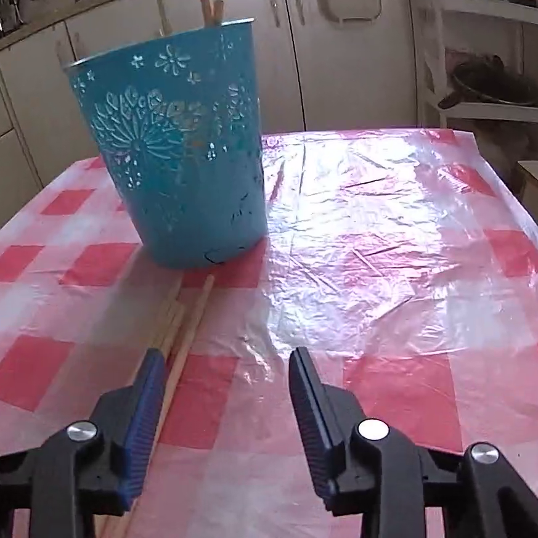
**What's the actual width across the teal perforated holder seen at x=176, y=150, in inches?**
4.1 inches.

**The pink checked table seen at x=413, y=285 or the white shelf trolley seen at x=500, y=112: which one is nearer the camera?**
The pink checked table.

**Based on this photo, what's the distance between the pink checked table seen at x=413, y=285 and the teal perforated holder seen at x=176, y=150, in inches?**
6.4 inches.

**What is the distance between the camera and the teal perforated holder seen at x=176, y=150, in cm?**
21.0 centimeters.

